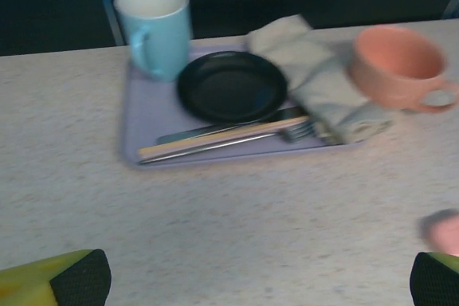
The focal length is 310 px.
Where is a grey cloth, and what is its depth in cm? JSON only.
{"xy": [319, 83], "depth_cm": 40.7}
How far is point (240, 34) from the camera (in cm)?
53.2
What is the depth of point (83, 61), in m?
0.461
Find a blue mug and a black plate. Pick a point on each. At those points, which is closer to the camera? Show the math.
Blue mug: at (155, 30), depth ≈ 36.3 cm
Black plate: at (232, 86), depth ≈ 42.2 cm
Depths: 36.3 < 42.2
Closer: blue mug
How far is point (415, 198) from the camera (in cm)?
34.9
